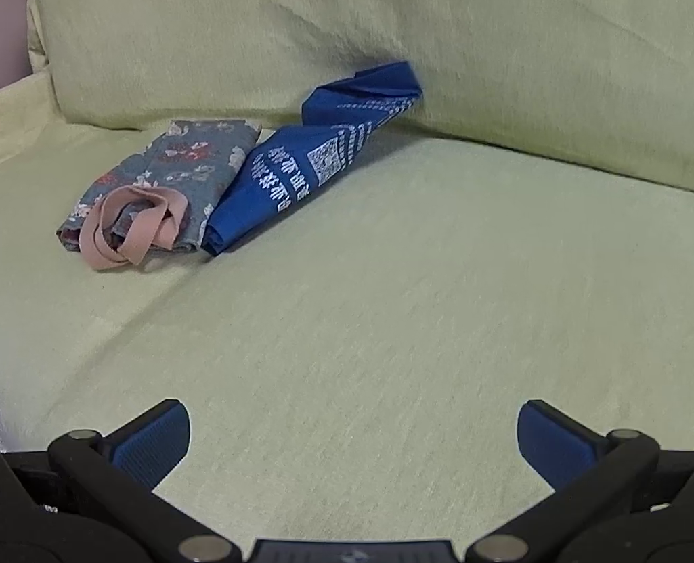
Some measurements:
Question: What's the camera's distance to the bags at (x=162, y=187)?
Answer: approximately 0.518m

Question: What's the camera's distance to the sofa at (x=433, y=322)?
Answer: approximately 0.363m

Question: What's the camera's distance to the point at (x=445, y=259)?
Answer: approximately 0.424m

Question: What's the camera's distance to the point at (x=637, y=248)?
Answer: approximately 0.401m

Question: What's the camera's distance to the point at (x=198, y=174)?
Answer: approximately 0.533m

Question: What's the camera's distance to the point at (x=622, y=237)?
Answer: approximately 0.417m

